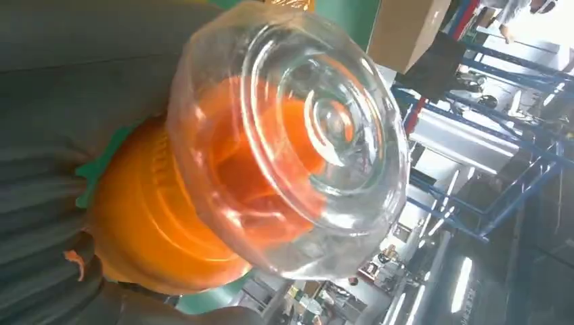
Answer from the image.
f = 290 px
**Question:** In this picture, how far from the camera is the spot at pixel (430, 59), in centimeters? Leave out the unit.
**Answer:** 167.4

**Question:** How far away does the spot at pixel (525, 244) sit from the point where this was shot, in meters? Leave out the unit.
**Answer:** 2.578

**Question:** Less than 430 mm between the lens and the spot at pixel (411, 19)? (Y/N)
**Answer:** N.

